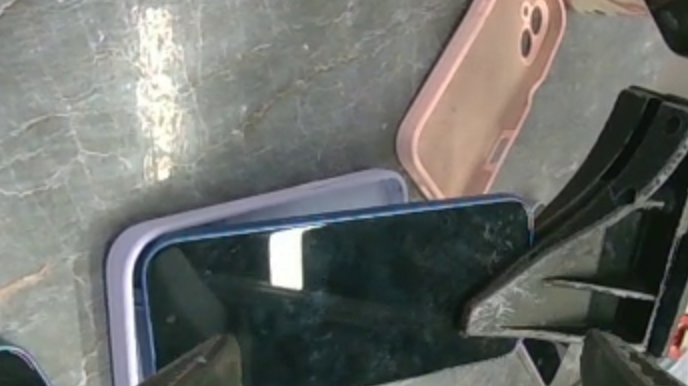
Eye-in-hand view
Q: The pink case @ column 471, row 111 is where the blue-edged phone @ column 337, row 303 has to end up. Which way does it move, left or right?
A: right
Q: Looking at the picture, is the blue-edged phone down or up from the pink case @ column 471, row 111? Just say which.
A: down
Q: Along the camera's depth axis, is the blue-edged phone closer or farther than the pink case @ column 471, row 111?
A: closer
